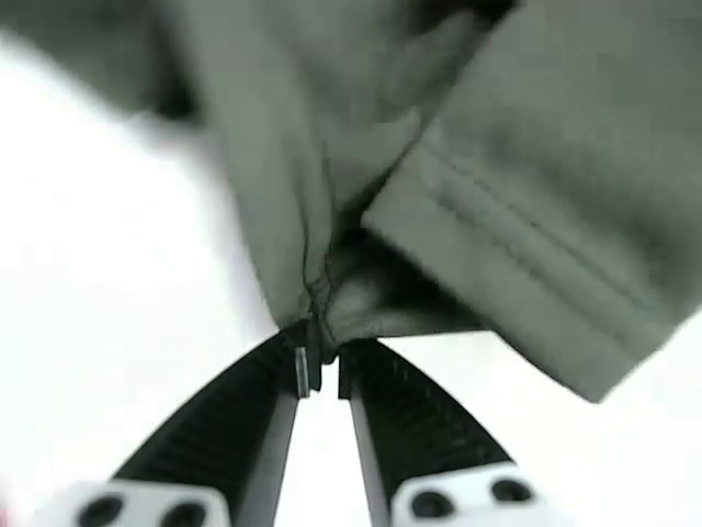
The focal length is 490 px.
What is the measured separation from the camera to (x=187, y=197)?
0.483 feet

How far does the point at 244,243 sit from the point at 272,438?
6.9 centimetres

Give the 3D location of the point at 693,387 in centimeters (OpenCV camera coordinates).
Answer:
(10.4, 3.8, 15.1)

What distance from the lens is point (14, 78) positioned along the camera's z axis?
0.143 m

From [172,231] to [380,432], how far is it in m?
0.092

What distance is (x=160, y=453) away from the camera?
8.3 cm

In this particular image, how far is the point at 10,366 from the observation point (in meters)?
0.164

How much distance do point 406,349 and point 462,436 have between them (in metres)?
0.065

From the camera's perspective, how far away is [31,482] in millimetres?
175

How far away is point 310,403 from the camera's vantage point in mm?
161

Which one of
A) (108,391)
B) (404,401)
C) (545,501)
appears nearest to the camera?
(545,501)

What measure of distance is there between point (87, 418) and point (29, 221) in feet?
0.222

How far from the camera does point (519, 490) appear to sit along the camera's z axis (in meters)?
0.075

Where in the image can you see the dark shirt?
(528, 197)

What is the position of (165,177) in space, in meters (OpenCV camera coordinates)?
(-0.055, -0.025, 0.146)

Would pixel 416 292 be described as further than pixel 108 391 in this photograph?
No

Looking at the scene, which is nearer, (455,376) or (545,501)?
(545,501)

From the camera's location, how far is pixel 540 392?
0.154 meters
